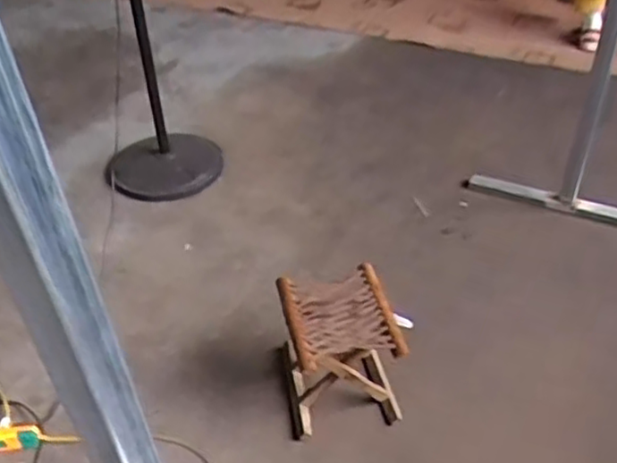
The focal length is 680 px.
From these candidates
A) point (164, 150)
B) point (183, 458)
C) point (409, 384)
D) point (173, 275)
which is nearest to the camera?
point (183, 458)

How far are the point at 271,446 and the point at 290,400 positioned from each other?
137 mm

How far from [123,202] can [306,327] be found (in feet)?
3.839

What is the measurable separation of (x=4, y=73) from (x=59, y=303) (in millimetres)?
131

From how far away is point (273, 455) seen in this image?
5.161 feet

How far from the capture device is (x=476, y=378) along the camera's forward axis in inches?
73.30

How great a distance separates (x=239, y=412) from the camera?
1637 millimetres

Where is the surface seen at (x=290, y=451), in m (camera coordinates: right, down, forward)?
(-0.043, 0.522, 1.588)

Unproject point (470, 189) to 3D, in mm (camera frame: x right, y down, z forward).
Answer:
(598, -156, 2521)

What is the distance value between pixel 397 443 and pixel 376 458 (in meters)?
0.070

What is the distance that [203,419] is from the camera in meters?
1.602

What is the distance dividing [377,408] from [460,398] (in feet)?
0.890

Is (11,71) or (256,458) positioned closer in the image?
(11,71)

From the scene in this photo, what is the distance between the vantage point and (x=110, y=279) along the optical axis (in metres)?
2.036

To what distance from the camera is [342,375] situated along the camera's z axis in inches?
62.97

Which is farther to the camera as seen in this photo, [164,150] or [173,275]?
[164,150]

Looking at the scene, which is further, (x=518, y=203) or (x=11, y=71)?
(x=518, y=203)

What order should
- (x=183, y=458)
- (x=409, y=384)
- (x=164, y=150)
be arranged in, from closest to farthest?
(x=183, y=458) → (x=409, y=384) → (x=164, y=150)

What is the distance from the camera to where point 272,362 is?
5.905ft

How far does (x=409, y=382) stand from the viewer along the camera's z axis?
1747 millimetres

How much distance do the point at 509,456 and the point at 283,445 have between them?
58.2 centimetres

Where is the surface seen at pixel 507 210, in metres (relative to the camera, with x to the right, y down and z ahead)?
(0.663, -0.069, 2.280)

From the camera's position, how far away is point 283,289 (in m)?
1.665
